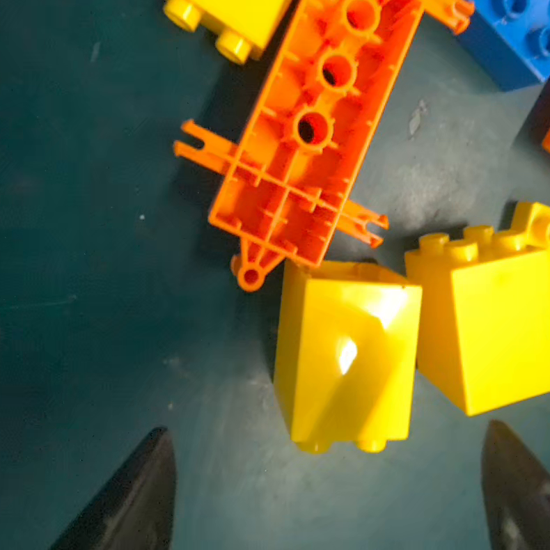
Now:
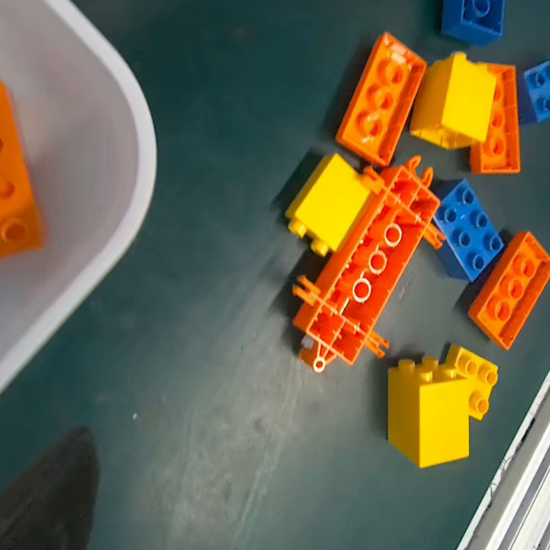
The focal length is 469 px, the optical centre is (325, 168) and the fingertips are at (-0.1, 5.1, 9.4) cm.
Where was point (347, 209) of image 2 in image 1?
out of view
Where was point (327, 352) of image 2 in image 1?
[264, 253]
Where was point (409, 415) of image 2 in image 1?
[439, 325]
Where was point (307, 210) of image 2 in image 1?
out of view
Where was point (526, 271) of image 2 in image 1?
out of view
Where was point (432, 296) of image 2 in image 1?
[469, 125]
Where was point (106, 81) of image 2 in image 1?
out of view
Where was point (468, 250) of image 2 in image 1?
[526, 24]
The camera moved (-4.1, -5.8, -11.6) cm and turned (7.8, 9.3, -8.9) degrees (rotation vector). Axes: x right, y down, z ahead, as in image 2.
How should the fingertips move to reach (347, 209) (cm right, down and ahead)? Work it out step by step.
Same point in image 1: out of view, so can't triangulate
Depth ≈ 24.6 cm
Right of the camera ≈ 1.1 cm
Down from the camera ≈ 2.0 cm
Offset = (right, down, depth) − fingertips = (1.1, 2.0, 24.6) − (-0.1, 5.1, 9.4) = (1.2, -3.1, 15.2) cm
If I closed now, would that point be between the fingertips? no
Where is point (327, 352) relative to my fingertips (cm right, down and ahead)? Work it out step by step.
Same point in image 1: (264, 253)
Lens distortion: small
With the camera's turn undone = (264, 253) rotated by (-7.8, -9.3, 8.9) degrees = (162, 308)
Disparity in x = 162 − 327 = -165 px
Pixels from centre = 162 − 325 = -163 px
Depth = (focal length × move right − pixels from centre × move ahead) / disparity = (469 × (-4.1) − (-163) × (-11.6)) / (-165) = (-1922.9 − 1890.8) / (-165) = -3813.7 / (-165) = 23.1 cm
Right of the camera ≈ 0.1 cm
Down from the camera ≈ 8.4 cm
Offset = (right, down, depth) − fingertips = (0.1, 8.4, 23.1) − (-0.1, 5.1, 9.4) = (0.2, 3.3, 13.7) cm
If I closed now, would that point be between the fingertips? no
